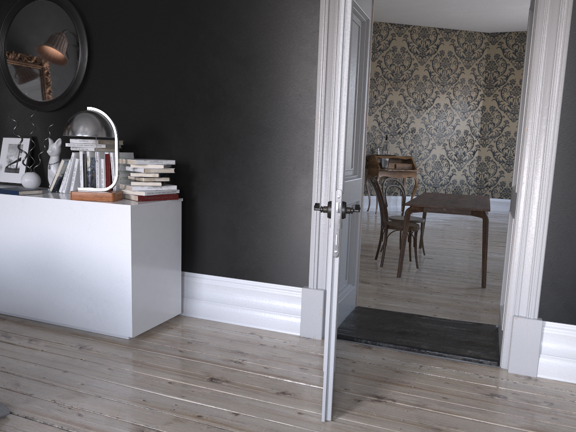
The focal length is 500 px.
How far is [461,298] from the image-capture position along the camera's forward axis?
4.46 meters

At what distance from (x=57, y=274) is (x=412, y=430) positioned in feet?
7.92

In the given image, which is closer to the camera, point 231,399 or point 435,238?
point 231,399

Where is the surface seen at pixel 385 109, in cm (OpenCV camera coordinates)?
(207, -225, 1069)

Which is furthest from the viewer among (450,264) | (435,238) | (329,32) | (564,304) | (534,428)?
(435,238)

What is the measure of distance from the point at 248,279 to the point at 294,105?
1.24 meters

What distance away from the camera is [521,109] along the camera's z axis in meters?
3.37

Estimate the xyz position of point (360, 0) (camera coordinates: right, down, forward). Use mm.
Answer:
(482, -1439, 3391)

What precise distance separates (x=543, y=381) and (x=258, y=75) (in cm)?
254

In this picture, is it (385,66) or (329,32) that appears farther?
(385,66)

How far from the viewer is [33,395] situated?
2.49 meters

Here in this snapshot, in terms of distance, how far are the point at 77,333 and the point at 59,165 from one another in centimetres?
120

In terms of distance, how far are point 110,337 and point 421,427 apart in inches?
79.9

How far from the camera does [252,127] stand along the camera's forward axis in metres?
3.42

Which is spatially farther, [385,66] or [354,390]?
[385,66]

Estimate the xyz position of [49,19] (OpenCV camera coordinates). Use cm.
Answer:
(-184, -151, 391)

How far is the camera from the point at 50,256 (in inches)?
131

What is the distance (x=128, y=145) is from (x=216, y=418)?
2.26m

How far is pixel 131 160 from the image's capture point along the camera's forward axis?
3.30 m

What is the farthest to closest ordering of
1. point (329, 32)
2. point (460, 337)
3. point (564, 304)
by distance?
point (460, 337), point (329, 32), point (564, 304)

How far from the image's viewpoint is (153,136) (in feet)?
12.2

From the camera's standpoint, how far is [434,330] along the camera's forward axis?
11.5 ft

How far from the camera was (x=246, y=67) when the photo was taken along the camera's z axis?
339 cm
